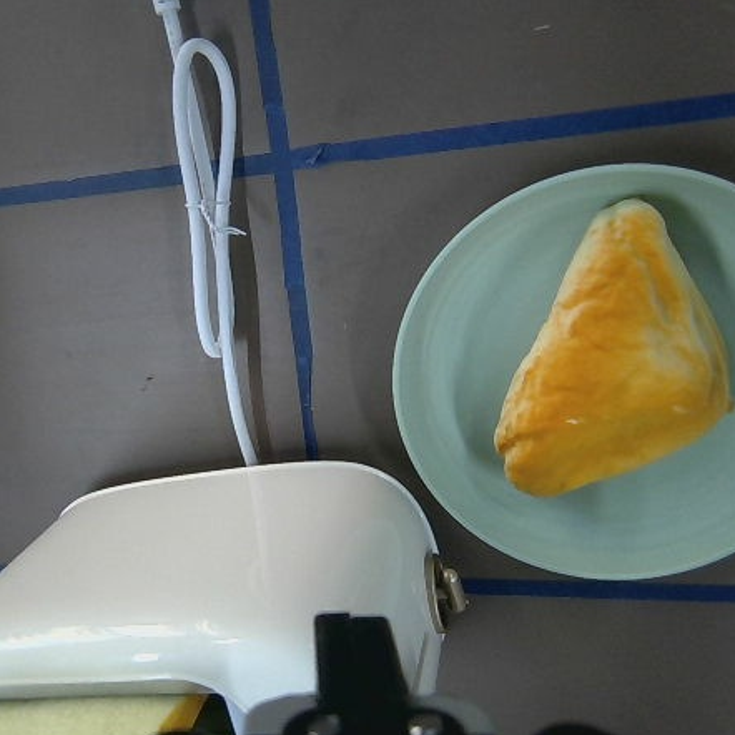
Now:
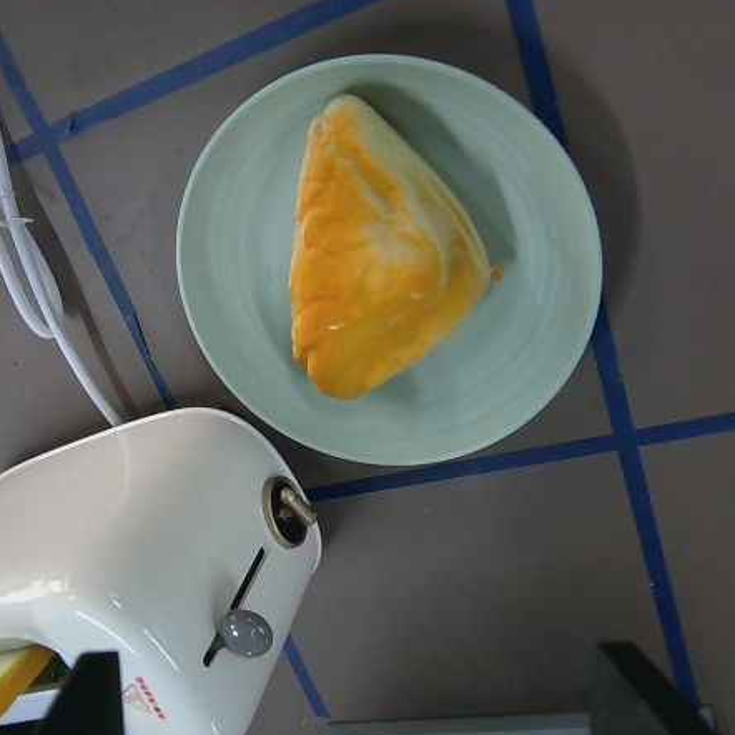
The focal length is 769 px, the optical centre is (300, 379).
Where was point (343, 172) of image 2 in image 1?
[635, 272]
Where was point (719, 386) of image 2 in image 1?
out of view
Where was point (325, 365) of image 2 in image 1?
[538, 456]
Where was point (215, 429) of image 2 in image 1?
[383, 493]
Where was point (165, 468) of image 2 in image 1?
[344, 528]
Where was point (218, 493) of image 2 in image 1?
[396, 566]
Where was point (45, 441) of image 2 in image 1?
[150, 467]
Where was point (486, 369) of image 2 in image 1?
[678, 496]
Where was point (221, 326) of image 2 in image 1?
[415, 392]
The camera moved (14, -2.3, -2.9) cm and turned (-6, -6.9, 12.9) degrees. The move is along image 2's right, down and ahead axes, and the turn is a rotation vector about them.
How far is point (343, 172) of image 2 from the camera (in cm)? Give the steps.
Same point in image 1: (635, 272)
Lens distortion: small
Corrected for the turn = (635, 272) rotated by (6, 6.9, -12.9) degrees = (716, 89)
Parallax in x = 716 - 343 = 373 px
Pixels from centre = 716 - 300 = 416 px
Depth = (focal length * move right - pixels from centre * move ahead) / parallax = (769 * 14 - 416 * (-2.9)) / 373 = (10766 - (-1206.4)) / 373 = 11972.4 / 373 = 32.1 cm
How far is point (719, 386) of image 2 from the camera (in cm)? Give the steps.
Same point in image 1: out of view, so can't triangulate
Depth by eye ~ 36.2 cm
